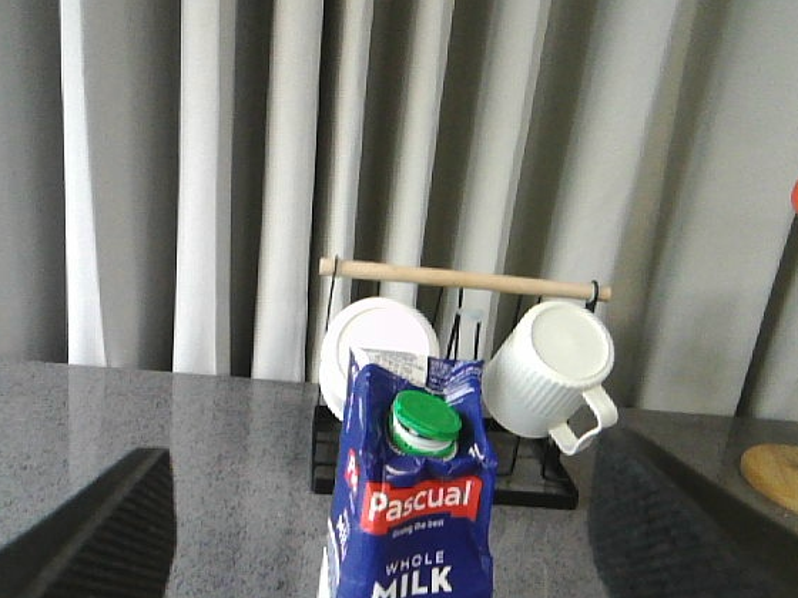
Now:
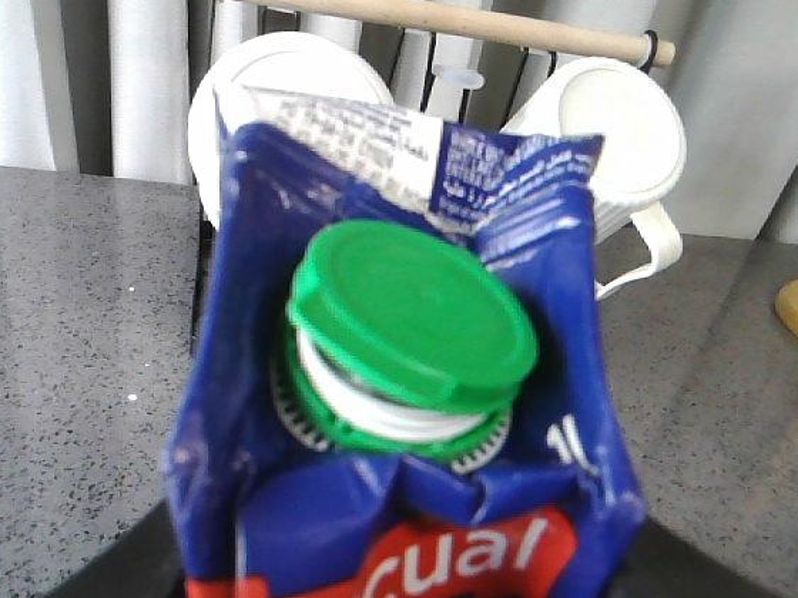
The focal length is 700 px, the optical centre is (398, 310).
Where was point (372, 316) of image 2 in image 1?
[407, 411]
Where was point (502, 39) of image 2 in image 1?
[501, 290]
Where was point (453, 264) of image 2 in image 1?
[432, 399]
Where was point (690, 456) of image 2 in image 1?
hidden
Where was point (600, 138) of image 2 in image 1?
[478, 361]
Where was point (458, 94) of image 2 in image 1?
[473, 326]
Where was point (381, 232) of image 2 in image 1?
[411, 390]
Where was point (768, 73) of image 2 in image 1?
[712, 294]
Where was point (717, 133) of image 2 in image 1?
[684, 336]
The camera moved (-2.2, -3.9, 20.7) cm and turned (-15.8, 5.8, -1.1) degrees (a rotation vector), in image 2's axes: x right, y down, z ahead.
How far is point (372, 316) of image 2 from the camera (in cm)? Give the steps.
Same point in image 1: (407, 411)
Lens distortion: small
Without the rotation = (407, 411) rotated by (15.8, -5.8, 1.1) degrees = (335, 216)
Shift in y = 216 - 316 = -100 px
Pixels from centre = 216 - 310 = -94 px
Depth = (focal length * move down - pixels from centre * move ahead) / shift = (700 * (-3.9) - (-94) * 20.7) / (-100) = (-2730 - (-1945.8)) / (-100) = -784.2 / (-100) = 7.8 cm
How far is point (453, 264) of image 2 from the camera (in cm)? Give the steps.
Same point in image 1: (432, 399)
Lens distortion: small
Without the rotation = (432, 399) rotated by (15.8, -5.8, 1.1) degrees = (361, 205)
Shift in x = 361 - 453 = -92 px
Pixels from centre = 361 - 398 = -37 px
Depth = (focal length * move right - pixels from centre * move ahead) / shift = (700 * (-2.2) - (-37) * 20.7) / (-92) = (-1540 - (-765.9)) / (-92) = -774.1 / (-92) = 8.4 cm
